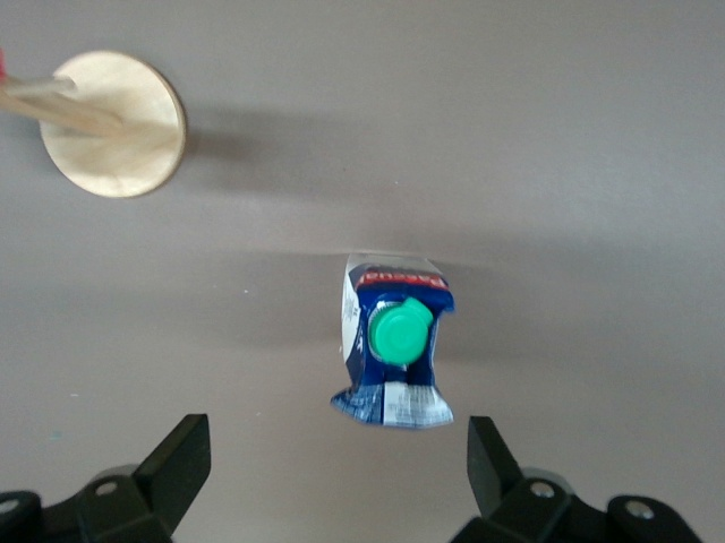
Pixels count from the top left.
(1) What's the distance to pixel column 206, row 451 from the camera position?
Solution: It's about 14.6 centimetres away.
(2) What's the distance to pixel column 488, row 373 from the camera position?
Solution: It's about 44.4 centimetres away.
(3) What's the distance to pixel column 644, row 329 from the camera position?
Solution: It's about 43.9 centimetres away.
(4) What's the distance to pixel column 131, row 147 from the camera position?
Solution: It's about 39.1 centimetres away.
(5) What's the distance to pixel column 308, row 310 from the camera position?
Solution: It's about 42.9 centimetres away.
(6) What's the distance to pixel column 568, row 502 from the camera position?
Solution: It's about 9.7 centimetres away.
